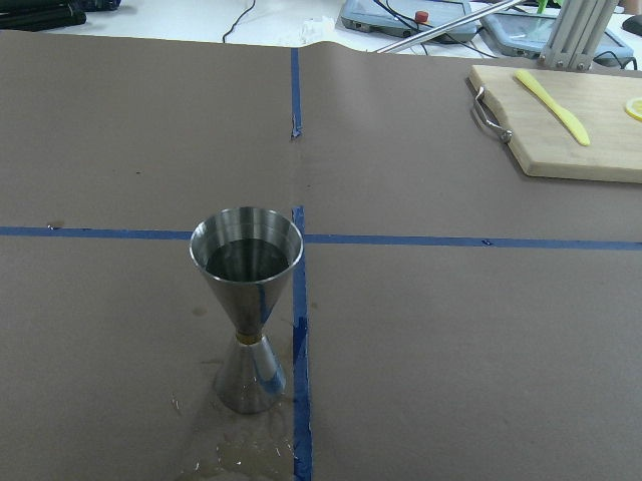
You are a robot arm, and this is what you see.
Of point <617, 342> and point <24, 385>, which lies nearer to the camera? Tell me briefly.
It's point <24, 385>.
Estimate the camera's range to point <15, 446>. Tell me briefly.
243 millimeters or so.
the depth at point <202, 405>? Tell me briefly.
It's 268 millimeters away.
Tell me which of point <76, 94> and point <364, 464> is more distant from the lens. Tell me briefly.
Looks like point <76, 94>.
